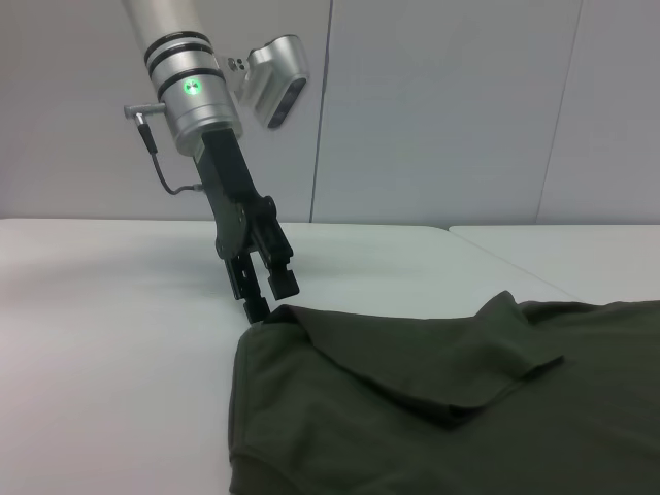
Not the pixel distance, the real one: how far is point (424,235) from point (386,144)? approx. 0.143 metres
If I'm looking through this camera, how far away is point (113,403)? approx. 0.395 metres
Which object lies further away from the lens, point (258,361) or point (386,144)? point (386,144)
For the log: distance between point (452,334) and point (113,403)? approx. 0.272 metres
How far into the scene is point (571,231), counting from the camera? approx. 1.013 metres
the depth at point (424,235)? approx. 0.897 metres
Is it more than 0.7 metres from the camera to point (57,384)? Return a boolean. false
